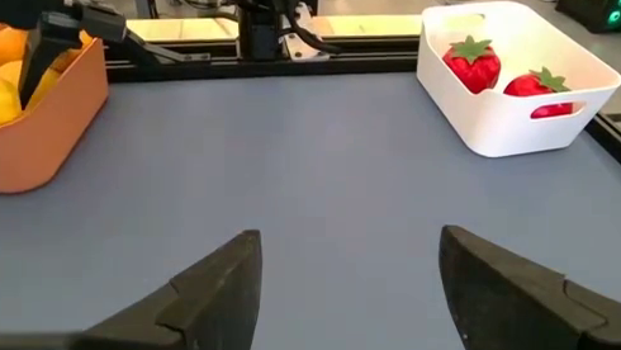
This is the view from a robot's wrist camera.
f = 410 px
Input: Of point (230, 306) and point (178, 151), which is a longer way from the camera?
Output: point (178, 151)
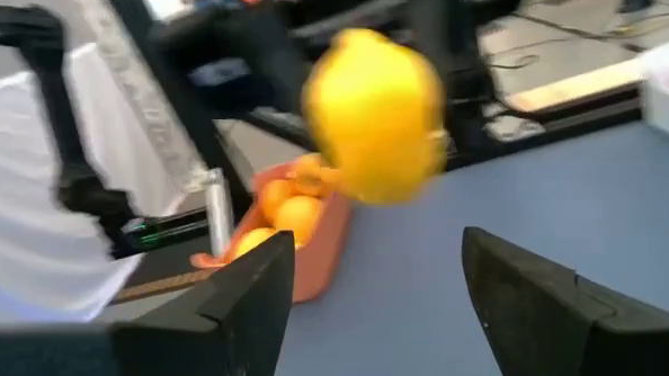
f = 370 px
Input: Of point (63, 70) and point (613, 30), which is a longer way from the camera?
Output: point (613, 30)
